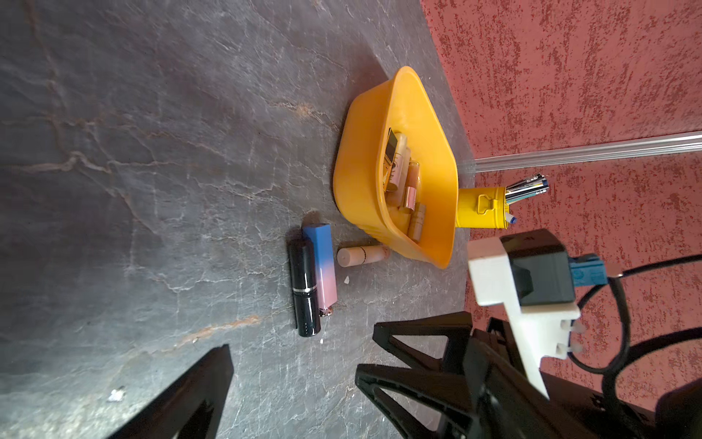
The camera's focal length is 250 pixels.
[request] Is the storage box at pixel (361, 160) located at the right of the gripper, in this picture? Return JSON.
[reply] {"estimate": true}
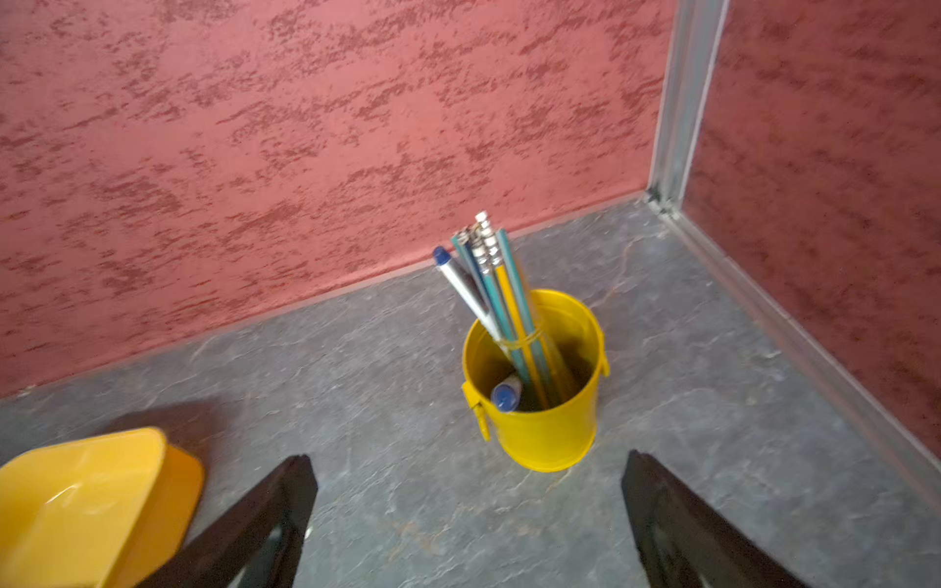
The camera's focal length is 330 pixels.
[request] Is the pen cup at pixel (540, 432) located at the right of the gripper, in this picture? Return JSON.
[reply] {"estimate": true}
